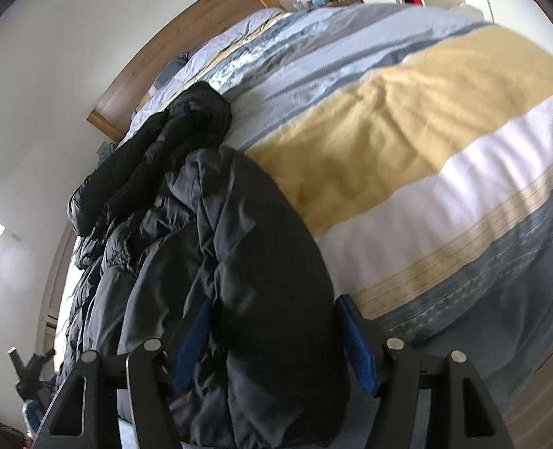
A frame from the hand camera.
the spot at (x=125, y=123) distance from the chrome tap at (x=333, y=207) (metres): chrome tap not found
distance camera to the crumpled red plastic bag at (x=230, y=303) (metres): no crumpled red plastic bag visible
